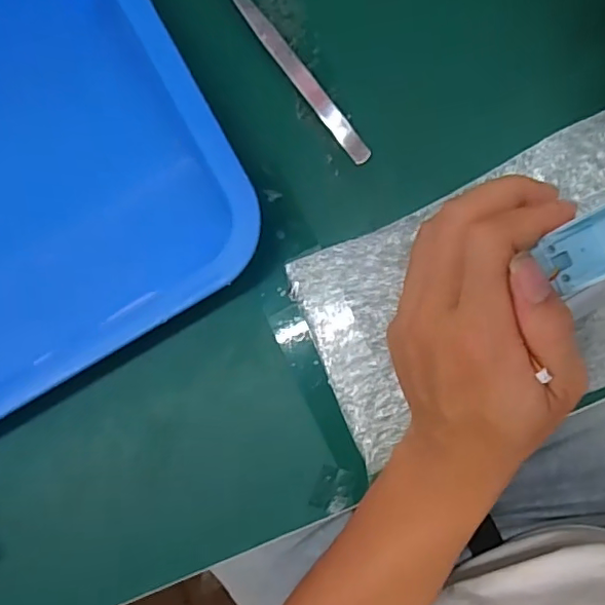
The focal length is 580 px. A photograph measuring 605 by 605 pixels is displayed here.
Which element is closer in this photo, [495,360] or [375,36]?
[495,360]

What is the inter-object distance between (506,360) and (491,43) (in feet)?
0.573

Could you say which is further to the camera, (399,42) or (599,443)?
(599,443)

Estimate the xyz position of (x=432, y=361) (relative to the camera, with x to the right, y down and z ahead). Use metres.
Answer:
(0.054, 0.024, 0.236)

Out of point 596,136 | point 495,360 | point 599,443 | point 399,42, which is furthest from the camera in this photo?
point 599,443

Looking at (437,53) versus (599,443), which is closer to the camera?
(437,53)

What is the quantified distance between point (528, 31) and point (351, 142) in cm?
10.2

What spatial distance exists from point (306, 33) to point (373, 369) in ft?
0.589

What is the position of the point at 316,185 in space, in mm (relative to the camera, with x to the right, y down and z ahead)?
(9, -62, 320)

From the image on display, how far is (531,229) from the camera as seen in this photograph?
215mm

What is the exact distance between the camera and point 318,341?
0.318 m

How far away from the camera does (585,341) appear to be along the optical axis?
0.272 metres

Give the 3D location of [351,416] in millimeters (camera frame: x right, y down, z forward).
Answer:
(27, 62, 311)

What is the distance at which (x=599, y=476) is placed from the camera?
0.408 metres

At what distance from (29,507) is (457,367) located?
0.908 feet

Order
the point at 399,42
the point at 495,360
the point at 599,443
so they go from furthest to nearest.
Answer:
the point at 599,443, the point at 399,42, the point at 495,360

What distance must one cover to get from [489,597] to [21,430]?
29.3cm

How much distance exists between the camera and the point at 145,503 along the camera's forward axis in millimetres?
340

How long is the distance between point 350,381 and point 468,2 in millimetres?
202

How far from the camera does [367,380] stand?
31.0 centimetres

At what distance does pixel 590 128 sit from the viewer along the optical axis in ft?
0.930

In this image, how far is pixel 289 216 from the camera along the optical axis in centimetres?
32.3

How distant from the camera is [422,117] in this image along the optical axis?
12.04 inches
